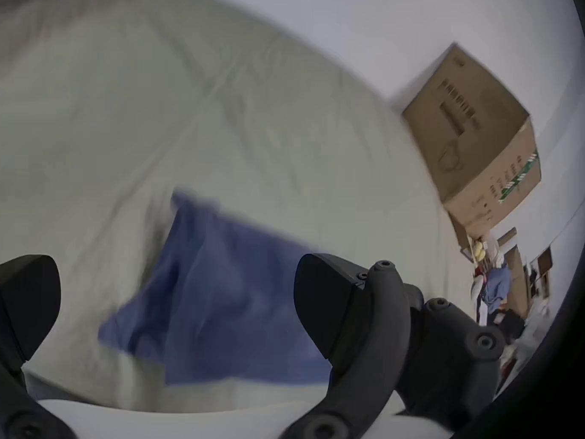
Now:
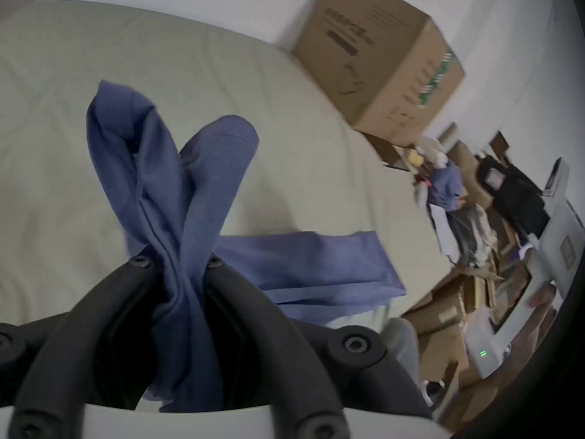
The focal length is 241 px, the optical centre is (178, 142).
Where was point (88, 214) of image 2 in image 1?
[266, 221]
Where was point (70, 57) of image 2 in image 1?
[232, 54]
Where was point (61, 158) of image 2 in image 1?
[240, 154]
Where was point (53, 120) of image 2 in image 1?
[228, 112]
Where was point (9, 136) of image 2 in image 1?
[182, 112]
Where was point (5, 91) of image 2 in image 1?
[171, 63]
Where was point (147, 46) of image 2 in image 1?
[297, 69]
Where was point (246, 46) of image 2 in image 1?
[370, 96]
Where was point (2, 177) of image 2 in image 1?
[175, 154]
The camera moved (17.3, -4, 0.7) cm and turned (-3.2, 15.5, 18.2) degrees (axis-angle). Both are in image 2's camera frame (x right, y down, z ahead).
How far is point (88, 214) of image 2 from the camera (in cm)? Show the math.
In image 1: (266, 221)
Lens distortion: too large to triangulate
Depth by eye: about 29.6 cm
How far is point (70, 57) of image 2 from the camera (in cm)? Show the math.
In image 1: (232, 54)
Lens distortion: too large to triangulate
Depth by eye: about 53.7 cm
